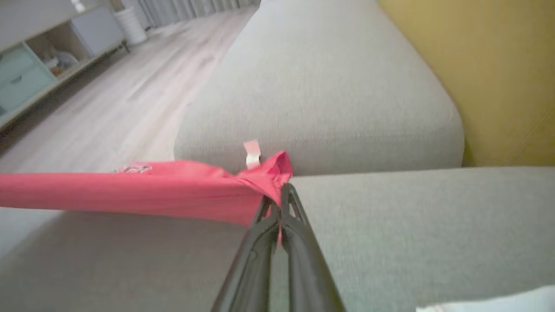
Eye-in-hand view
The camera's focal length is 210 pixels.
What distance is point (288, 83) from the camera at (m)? 0.426 meters
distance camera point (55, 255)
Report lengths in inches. 9.5 inches
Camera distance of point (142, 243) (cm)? 23.0 centimeters
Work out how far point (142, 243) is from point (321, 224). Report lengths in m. 0.194 meters
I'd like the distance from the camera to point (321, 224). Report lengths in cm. 21.1 centimeters
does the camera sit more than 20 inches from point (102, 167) yes
